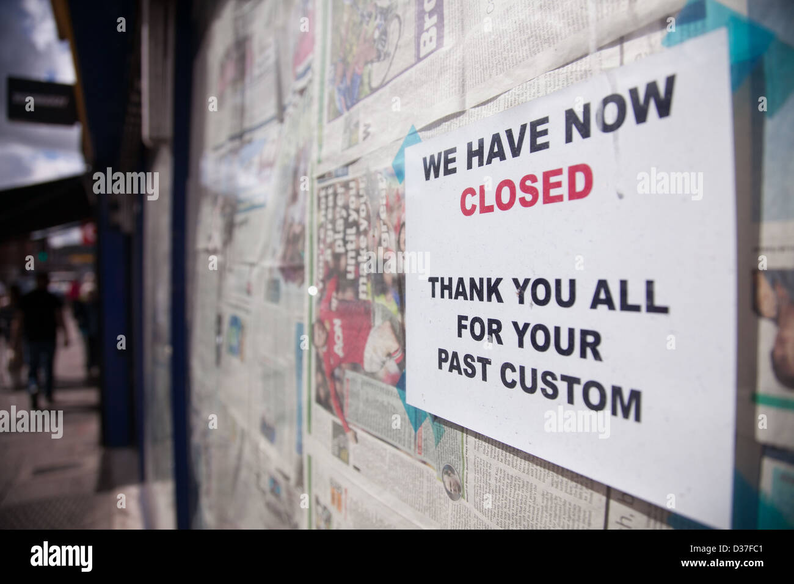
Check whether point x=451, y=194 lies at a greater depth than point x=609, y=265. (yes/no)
Yes
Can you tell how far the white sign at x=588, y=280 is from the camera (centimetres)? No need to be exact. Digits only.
27
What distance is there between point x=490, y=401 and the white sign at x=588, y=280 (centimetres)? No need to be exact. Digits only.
9
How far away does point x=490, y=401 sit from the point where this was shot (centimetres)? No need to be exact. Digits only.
30
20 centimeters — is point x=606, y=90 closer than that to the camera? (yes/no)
No
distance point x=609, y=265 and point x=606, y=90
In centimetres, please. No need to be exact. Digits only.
9
